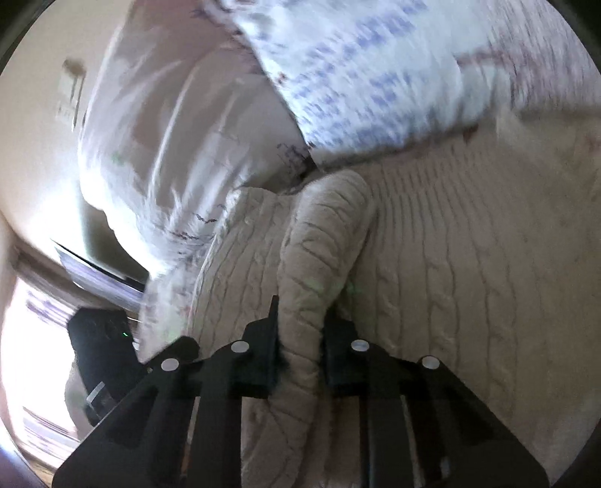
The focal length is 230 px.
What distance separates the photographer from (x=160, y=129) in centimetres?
19.5

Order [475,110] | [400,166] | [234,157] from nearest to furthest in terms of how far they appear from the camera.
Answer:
[475,110]
[400,166]
[234,157]

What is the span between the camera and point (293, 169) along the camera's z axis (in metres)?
0.233

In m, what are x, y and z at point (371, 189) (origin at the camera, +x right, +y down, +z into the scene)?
(0.054, -0.041, 0.167)

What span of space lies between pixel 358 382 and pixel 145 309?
69.7 cm

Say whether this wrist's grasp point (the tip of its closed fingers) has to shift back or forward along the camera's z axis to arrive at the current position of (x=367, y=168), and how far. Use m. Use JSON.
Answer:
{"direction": "forward", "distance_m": 0.047}

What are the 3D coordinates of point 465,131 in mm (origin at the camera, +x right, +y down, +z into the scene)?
(127, -87, 128)

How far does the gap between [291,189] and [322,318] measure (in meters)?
0.178

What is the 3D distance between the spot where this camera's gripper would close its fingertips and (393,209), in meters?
0.088

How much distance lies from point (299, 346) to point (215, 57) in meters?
0.247

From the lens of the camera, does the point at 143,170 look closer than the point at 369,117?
No

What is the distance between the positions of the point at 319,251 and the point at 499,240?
0.099 m

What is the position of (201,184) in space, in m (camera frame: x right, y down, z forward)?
(-0.112, -0.068, 0.242)

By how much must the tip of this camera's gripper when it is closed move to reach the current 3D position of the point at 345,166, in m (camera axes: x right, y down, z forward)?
(0.039, -0.104, 0.062)

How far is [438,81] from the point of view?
0.098 m

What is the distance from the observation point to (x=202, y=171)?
0.231 m

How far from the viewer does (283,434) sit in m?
0.072

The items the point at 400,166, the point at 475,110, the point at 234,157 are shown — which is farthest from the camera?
the point at 234,157

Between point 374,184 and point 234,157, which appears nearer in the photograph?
point 374,184

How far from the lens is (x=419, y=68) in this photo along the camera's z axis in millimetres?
97

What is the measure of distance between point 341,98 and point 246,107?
4.01 inches

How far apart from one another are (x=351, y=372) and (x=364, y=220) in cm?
9.5

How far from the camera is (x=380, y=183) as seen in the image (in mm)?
164

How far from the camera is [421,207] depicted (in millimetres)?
133

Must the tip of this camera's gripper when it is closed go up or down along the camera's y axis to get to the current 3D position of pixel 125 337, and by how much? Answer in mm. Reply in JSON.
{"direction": "down", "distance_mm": 66}

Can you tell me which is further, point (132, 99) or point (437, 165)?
point (132, 99)

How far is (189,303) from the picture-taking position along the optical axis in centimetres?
32.5
